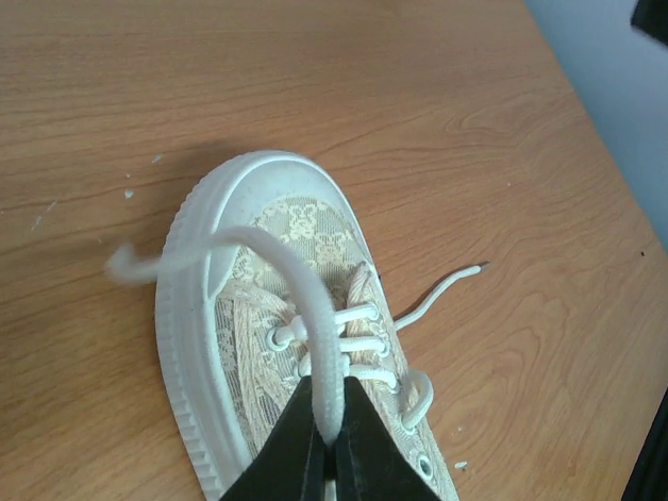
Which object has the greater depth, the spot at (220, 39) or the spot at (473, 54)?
The spot at (473, 54)

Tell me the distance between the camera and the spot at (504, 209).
Roughly 14.2in

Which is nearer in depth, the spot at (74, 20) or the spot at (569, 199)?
The spot at (74, 20)

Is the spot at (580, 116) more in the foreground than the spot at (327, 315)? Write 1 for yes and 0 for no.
0

